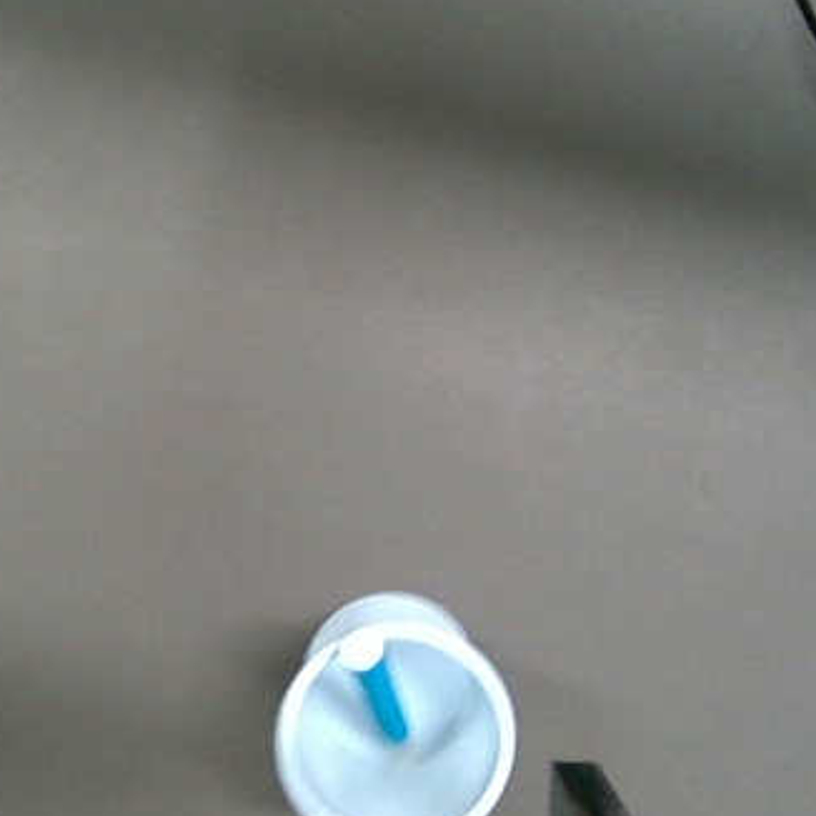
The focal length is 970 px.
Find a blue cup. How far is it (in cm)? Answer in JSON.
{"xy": [444, 767], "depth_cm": 42.7}
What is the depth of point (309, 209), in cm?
46.7
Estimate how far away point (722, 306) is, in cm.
46.4
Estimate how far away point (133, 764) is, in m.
0.471
